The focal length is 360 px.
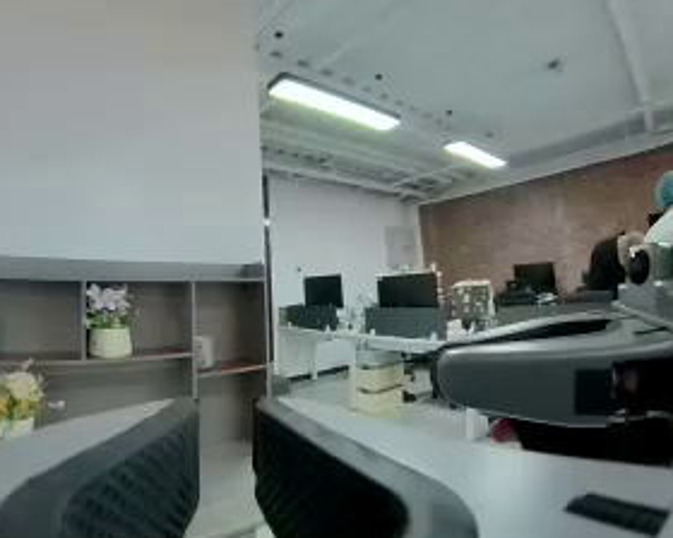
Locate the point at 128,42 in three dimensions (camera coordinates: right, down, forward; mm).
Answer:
(-670, -785, 950)

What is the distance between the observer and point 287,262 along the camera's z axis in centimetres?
399.8

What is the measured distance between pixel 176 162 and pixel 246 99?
1.384 ft

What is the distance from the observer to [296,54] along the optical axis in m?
2.370

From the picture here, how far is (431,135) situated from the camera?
3720 millimetres

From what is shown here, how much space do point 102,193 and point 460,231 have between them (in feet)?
16.892

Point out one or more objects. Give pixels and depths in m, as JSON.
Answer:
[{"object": "shelf", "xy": [46, 308], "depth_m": 0.773}]

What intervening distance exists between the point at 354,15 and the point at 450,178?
3406 mm

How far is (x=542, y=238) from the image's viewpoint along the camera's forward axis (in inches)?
186.49

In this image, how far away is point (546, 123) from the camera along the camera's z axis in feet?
12.636

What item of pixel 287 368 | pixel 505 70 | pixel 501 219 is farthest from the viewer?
pixel 501 219

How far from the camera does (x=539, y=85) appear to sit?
9.986ft

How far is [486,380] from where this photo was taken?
157mm

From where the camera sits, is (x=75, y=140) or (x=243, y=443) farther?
(x=243, y=443)

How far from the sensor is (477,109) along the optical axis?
3.478m

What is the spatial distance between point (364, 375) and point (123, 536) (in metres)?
3.524

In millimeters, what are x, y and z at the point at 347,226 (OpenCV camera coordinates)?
(146, -527, 4672)

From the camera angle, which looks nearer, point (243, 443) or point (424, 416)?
point (243, 443)
